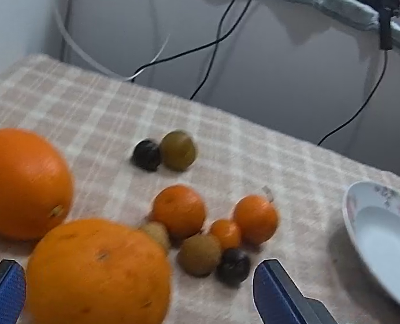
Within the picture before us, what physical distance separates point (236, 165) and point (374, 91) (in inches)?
15.33

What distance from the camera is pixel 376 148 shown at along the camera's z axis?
0.65 m

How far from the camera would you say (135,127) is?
0.35 meters

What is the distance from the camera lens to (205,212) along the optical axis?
0.25 metres

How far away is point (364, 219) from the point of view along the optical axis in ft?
1.11

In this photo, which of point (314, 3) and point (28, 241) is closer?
point (28, 241)

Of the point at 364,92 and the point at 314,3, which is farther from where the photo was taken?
the point at 364,92

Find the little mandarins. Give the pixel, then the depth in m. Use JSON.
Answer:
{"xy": [180, 211], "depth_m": 0.239}

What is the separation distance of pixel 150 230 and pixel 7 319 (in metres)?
0.14

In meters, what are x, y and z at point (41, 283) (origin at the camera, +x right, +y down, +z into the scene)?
(-0.070, 0.055, 0.142)

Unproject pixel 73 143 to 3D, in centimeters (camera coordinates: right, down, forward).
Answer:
(-10.9, -1.7, 29.6)

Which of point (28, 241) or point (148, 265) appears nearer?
point (148, 265)

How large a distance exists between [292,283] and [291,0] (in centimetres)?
49.6

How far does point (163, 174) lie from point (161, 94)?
0.15m

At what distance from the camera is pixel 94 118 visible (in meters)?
0.34

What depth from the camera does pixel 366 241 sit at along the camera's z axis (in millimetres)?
326

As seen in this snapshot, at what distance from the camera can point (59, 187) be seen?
0.19 metres

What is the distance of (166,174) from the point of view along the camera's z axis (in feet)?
1.02
